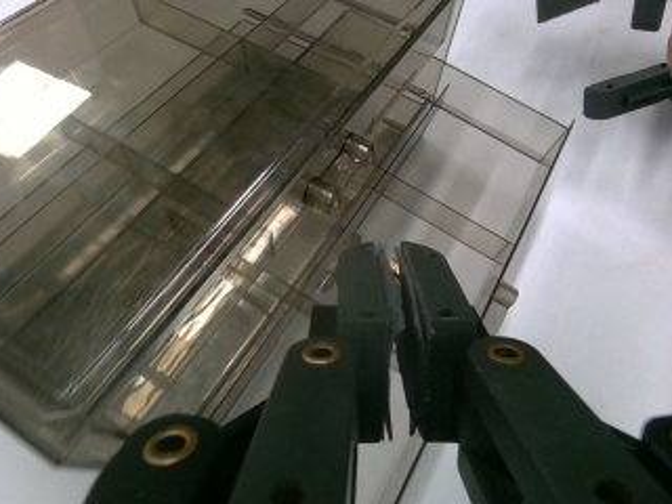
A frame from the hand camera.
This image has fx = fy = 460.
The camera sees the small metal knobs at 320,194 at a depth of 158 mm.
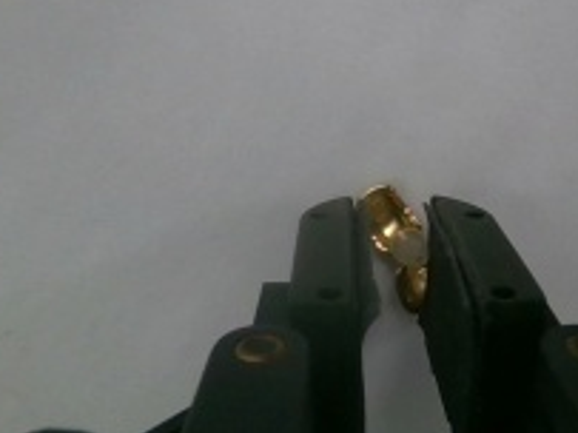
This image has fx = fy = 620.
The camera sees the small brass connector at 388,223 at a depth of 106 mm.
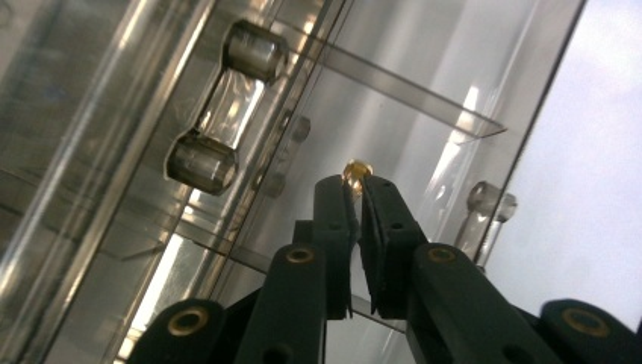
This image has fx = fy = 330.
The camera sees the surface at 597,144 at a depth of 154 mm.
